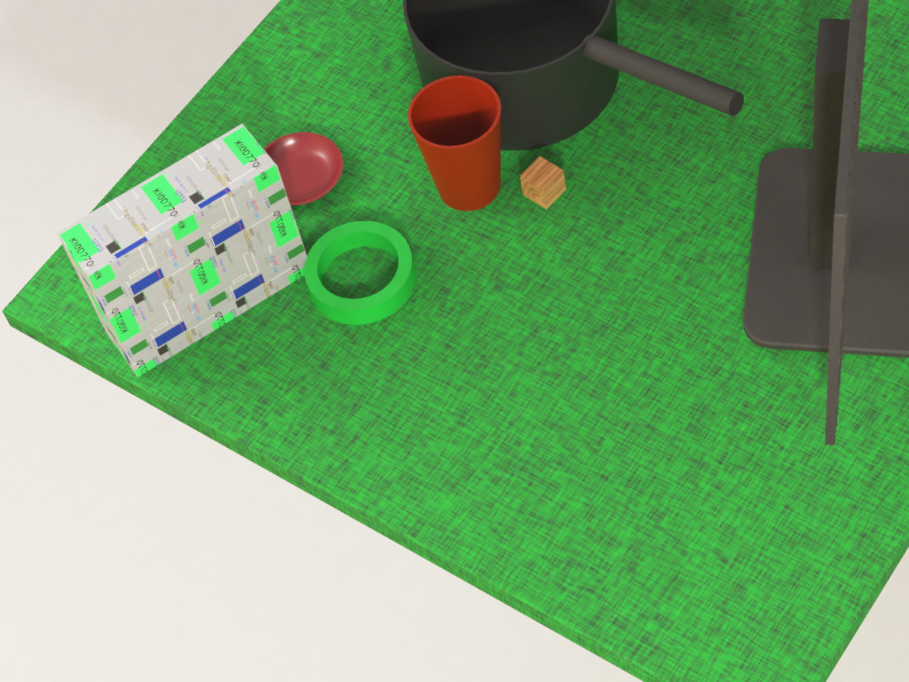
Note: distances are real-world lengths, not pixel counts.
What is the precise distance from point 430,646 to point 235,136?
0.941 meters

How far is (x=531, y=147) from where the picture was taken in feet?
6.375

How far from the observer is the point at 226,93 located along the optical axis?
6.678 feet

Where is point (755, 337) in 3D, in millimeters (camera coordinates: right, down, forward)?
(265, -4, 1784)

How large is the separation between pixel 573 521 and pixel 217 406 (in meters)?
0.346

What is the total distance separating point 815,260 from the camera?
5.919 feet

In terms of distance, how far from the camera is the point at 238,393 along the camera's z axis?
1.835 metres

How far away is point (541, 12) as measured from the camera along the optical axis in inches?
80.07

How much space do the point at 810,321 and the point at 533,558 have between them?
32.8 cm

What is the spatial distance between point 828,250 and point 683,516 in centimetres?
27.7

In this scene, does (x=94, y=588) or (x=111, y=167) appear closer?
(x=94, y=588)

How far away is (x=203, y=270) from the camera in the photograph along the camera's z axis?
1.808m

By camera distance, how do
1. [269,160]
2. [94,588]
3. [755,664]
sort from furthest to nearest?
[94,588], [269,160], [755,664]

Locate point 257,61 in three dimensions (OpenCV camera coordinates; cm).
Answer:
(-19.9, -28.3, 205.3)

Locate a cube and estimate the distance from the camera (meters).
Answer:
[542,182], 1.885 meters

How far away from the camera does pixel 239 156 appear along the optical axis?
5.828ft

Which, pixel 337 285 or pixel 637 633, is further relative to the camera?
pixel 337 285

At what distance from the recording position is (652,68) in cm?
181.3
